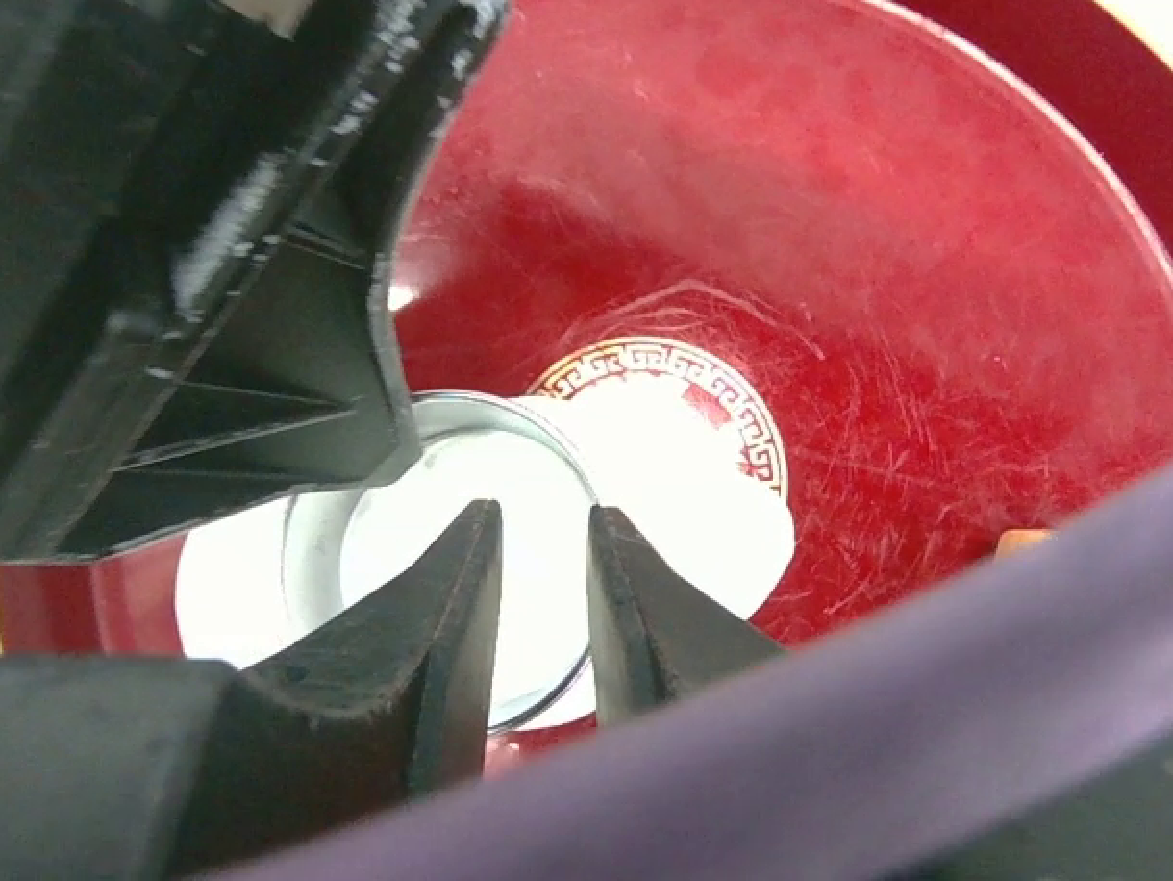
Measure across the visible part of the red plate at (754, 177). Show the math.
Real span ≈ 16.0 cm
Edges: (544, 388), (1140, 46)
Span in pixels = √((1140 - 544)² + (388 - 46)²) = 687 px
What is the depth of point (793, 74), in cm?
22.0
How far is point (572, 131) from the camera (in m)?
0.223
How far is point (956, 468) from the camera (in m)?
0.204
